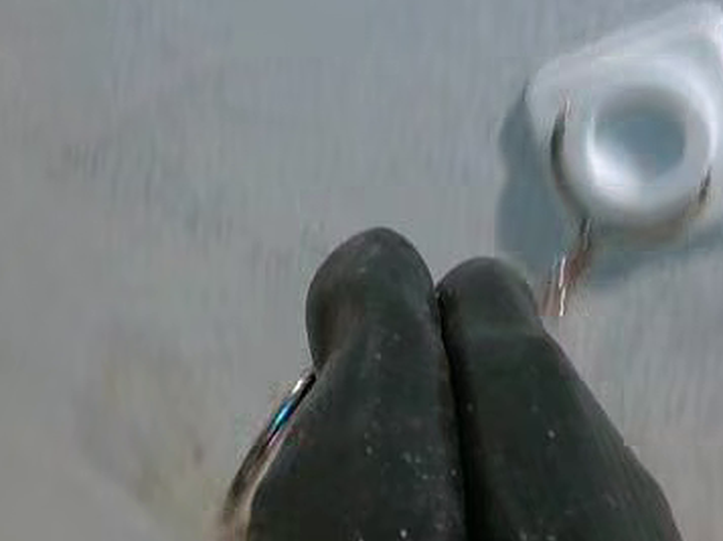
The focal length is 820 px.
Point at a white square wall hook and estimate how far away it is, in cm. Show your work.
Location: (645, 130)
Endpoints: (616, 33), (684, 237)
Size in the image = sqrt((684 - 616)^2 + (237 - 33)^2) = 215 px
True size: about 4.2 cm
Depth = focal length * true size / size in the image = 820 * 4.2 / 215 = 16.0 cm
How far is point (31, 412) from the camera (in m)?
0.263
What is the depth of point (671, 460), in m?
0.167
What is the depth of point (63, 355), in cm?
25.3
